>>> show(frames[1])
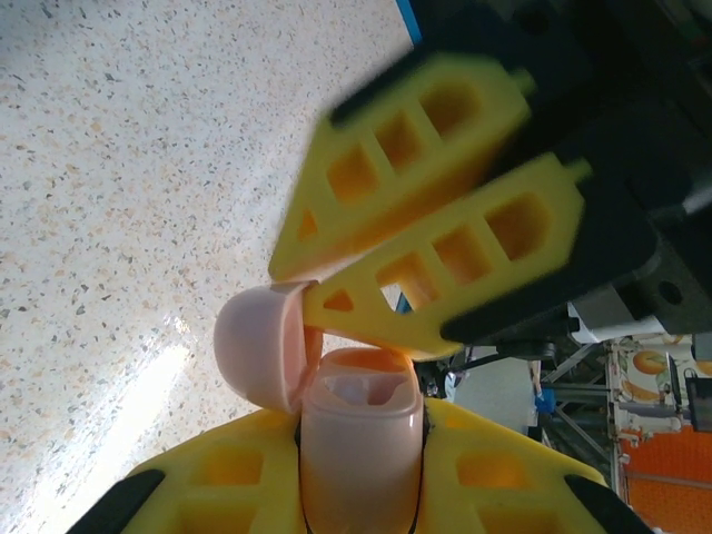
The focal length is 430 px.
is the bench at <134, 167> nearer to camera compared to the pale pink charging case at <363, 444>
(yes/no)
No
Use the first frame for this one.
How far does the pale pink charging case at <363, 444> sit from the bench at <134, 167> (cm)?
Roughly 19.6cm
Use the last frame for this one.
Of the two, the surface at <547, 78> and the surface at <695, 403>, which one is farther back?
The surface at <695, 403>
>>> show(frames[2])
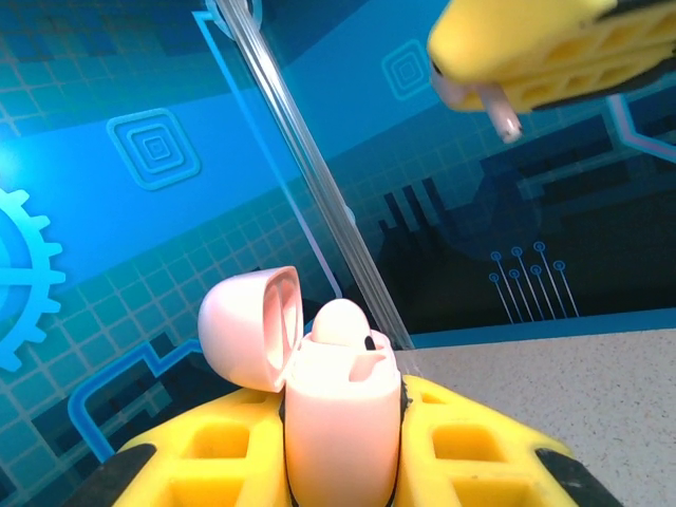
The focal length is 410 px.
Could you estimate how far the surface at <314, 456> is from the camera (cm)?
Roughly 6.6cm
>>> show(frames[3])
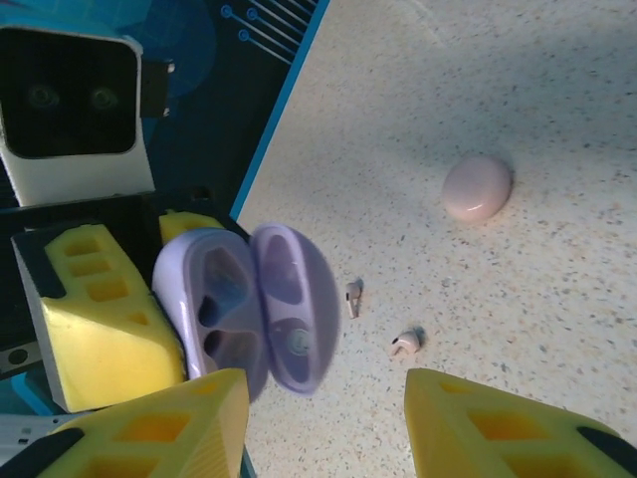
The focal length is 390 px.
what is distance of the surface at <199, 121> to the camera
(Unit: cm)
Roughly 67.6cm
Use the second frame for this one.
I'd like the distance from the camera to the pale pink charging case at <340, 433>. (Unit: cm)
Roughly 6.3cm
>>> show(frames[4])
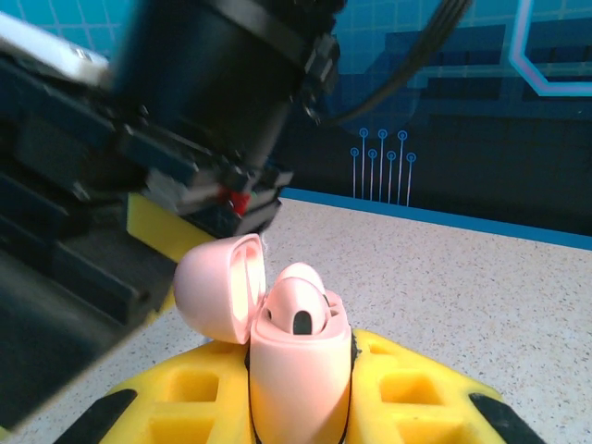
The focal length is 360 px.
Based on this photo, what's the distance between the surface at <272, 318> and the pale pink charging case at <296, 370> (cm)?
Roughly 1.2cm
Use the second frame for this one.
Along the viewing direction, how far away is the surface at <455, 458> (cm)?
Roughly 6.5cm
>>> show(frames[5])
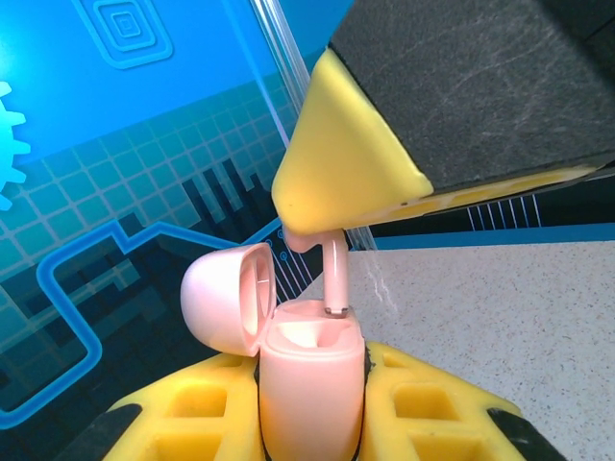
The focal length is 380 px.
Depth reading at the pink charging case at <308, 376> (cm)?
Roughly 6.7cm
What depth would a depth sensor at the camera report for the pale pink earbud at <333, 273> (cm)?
Roughly 8.4cm
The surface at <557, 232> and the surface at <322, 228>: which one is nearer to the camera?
The surface at <322, 228>
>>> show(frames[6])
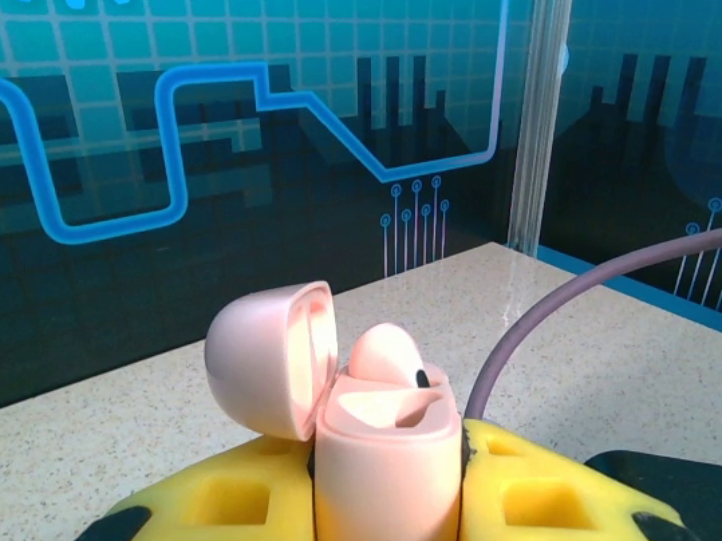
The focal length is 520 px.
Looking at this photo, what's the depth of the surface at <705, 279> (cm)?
Roughly 66.1cm
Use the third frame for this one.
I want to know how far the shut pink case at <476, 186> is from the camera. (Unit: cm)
Roughly 26.7cm
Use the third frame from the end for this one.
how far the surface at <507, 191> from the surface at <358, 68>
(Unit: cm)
Roughly 32.5cm
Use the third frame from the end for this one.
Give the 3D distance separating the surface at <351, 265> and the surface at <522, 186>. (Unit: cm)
Roughly 31.1cm
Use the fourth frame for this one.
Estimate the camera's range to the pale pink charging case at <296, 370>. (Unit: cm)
Roughly 6.8cm
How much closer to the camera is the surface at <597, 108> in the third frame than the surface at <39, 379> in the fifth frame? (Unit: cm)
20.8cm
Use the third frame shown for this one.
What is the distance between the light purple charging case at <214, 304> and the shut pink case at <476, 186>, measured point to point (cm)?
Roughly 22.2cm
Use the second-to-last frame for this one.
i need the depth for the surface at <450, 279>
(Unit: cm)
Roughly 58.2cm
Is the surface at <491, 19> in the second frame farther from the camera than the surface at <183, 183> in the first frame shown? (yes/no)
No
